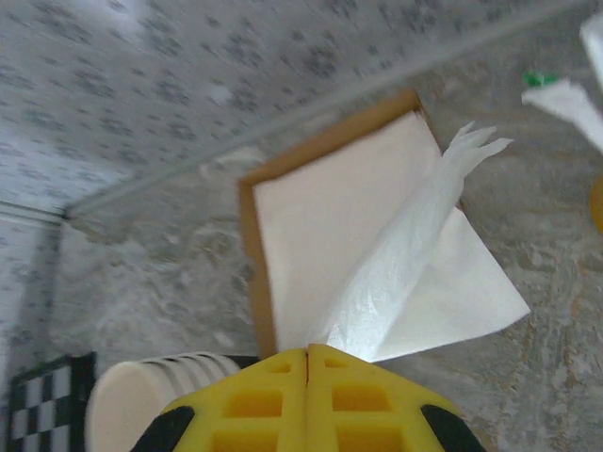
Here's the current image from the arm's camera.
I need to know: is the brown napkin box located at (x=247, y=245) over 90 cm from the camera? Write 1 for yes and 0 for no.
0
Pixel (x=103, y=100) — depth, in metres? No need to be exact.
0.46 m
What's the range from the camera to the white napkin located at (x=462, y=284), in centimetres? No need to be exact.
26 cm
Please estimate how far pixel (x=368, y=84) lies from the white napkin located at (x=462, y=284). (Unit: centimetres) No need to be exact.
28 cm
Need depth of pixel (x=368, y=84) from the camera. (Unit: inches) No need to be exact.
17 in
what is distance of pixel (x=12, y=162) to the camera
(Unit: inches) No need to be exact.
23 in
